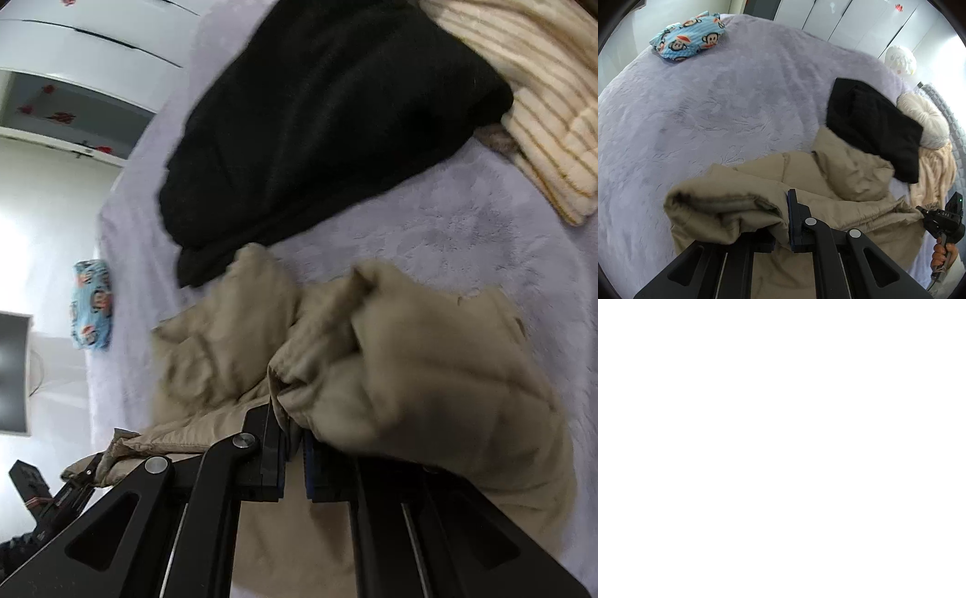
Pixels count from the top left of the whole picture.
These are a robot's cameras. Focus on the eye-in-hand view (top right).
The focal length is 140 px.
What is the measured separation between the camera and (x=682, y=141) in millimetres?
212

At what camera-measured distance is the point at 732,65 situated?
1.115ft

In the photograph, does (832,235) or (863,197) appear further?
(863,197)

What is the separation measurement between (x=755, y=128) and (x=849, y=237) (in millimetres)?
256

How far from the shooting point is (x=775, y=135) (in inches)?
11.39

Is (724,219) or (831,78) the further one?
(831,78)

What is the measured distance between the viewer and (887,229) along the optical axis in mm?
175

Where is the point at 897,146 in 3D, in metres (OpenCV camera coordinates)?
(0.391, -0.034, 0.364)

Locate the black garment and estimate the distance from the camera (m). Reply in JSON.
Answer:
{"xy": [872, 128], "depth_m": 0.350}

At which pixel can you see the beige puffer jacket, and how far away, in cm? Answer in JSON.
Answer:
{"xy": [839, 175], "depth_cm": 23.6}

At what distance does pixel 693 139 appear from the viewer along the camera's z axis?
222 mm

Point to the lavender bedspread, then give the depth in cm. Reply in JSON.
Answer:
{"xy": [736, 104], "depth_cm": 28.8}

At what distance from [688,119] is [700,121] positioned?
2.9 cm

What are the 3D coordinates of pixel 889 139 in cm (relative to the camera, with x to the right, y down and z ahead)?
(35.2, -5.4, 36.5)

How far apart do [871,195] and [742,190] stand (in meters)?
0.296

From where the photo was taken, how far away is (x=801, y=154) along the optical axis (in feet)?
0.803

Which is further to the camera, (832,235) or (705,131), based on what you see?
(705,131)

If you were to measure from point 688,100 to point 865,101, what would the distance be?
1.531 feet

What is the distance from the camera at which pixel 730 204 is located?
61mm

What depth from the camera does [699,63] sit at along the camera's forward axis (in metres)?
0.305
